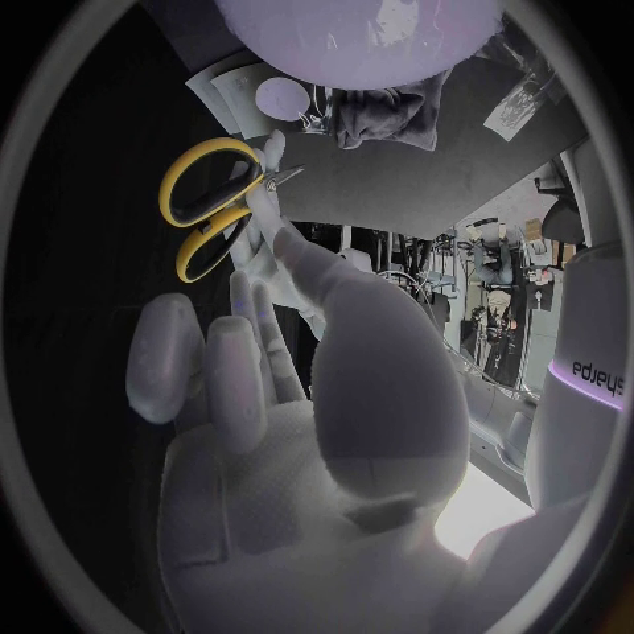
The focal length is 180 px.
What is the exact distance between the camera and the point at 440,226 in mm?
454

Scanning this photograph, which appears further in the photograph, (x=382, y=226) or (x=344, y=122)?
(x=382, y=226)

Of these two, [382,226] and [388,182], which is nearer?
[388,182]

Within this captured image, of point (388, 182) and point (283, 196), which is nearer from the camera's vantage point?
point (388, 182)

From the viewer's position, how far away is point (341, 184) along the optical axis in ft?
1.307

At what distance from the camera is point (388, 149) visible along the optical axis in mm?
270

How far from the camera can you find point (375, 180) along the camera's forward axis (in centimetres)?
36.1

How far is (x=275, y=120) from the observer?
0.242 m

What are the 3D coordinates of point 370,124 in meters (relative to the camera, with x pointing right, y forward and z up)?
(0.085, 0.194, 0.222)

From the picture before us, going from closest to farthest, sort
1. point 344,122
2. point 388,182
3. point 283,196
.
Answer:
point 344,122 → point 388,182 → point 283,196

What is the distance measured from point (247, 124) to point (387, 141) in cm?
25.8

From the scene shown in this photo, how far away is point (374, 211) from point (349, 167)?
18.3 centimetres

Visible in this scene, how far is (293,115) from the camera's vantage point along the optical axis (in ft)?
0.756

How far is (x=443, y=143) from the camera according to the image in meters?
0.210

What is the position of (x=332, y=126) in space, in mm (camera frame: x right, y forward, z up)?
(35, 245, 268)

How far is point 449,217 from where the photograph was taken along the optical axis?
0.395 meters

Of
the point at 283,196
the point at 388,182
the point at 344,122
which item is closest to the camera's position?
the point at 344,122

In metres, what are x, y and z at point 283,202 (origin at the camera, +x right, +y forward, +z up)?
(-0.089, 0.510, 0.283)

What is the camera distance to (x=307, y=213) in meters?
0.558

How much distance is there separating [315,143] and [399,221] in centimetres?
34.8

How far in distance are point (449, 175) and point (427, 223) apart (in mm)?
211

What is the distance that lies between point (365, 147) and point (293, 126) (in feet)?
0.457

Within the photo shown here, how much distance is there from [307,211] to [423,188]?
354 millimetres
